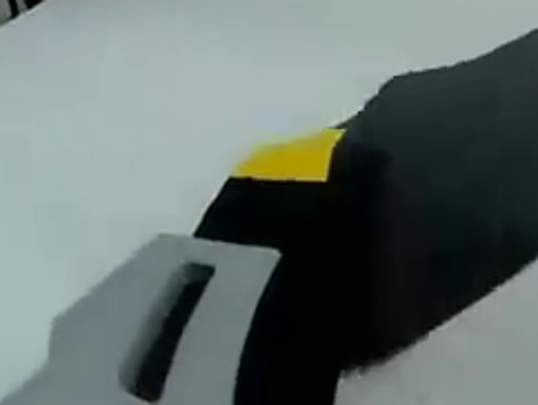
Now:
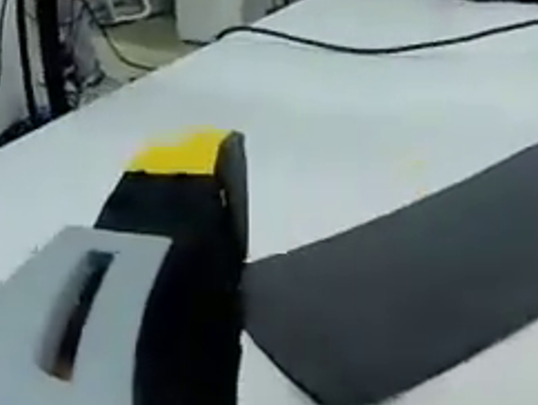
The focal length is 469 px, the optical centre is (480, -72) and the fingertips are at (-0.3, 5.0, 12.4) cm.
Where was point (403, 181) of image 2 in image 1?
[395, 55]
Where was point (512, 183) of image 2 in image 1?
[528, 64]
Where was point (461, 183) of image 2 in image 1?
[471, 61]
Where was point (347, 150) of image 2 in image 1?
[336, 26]
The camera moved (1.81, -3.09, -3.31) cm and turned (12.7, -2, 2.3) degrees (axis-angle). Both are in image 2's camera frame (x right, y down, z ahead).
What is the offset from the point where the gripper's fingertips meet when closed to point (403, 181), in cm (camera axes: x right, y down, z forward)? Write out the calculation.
In image 1: (395, 55)
Lens distortion: too large to triangulate
Depth ≈ 24.3 cm
Right of the camera ≈ -4.5 cm
Down from the camera ≈ 14.8 cm
From the fingertips = (right, down, depth) - fingertips = (-4.5, 14.8, 24.3) - (-0.3, 5.0, 12.4) = (-4.2, 9.8, 11.9) cm
Between the fingers? no
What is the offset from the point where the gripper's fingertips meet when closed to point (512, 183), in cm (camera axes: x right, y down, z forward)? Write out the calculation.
In image 1: (528, 64)
Lens distortion: large, but it mostly cancels out here
Without the rotation = (528, 64) rotated by (-12.7, 2, -2.3) degrees = (558, 185)
Shift in x = 558 - 512 = 46 px
Pixels from centre = 558 - 480 = 78 px
Depth = (focal length * move right - pixels from centre * move ahead) / shift = (469 * 1.81 - 78 * (-3.31)) / 46 = (848.89 - (-258.18)) / 46 = 1107.07 / 46 = 24.1 cm
Right of the camera ≈ 1.8 cm
Down from the camera ≈ 14.7 cm
From the fingertips = (right, down, depth) - fingertips = (1.8, 14.7, 24.1) - (-0.3, 5.0, 12.4) = (2.1, 9.7, 11.7) cm
Between the fingers? no
